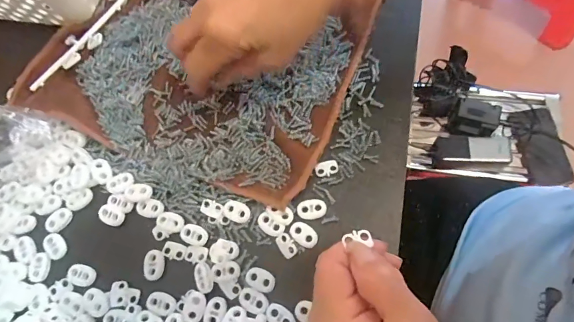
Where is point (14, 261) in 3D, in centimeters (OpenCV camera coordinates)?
(-21.7, 8.0, 30.1)

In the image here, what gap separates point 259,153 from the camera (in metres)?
0.31

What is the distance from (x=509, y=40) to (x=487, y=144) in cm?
69.1

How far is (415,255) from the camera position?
0.54 m

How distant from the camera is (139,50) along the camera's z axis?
0.36 meters

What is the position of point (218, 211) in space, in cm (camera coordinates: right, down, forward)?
(-5.4, 4.1, 30.0)

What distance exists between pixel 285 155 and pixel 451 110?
0.57 meters

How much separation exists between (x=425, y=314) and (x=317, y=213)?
0.11 meters

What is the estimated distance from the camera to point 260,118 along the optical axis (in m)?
0.32

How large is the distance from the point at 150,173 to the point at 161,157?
0.63 inches

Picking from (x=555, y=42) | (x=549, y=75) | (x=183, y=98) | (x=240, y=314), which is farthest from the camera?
(x=555, y=42)

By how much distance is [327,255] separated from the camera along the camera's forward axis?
22.8 centimetres

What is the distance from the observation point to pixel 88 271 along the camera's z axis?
0.962 feet

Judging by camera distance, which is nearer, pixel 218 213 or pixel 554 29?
pixel 218 213

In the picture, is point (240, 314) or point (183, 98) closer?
point (240, 314)

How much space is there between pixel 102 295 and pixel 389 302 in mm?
214

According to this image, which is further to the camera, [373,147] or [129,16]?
[129,16]

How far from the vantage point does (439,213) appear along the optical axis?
54.4 cm

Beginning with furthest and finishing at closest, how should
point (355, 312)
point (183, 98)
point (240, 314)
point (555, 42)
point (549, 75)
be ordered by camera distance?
point (555, 42) → point (549, 75) → point (183, 98) → point (240, 314) → point (355, 312)

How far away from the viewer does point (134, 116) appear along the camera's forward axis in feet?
1.10

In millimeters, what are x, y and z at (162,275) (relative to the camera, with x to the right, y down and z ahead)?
(-95, 88, 288)

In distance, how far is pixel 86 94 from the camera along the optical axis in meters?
0.35

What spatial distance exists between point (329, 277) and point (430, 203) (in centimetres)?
38.1
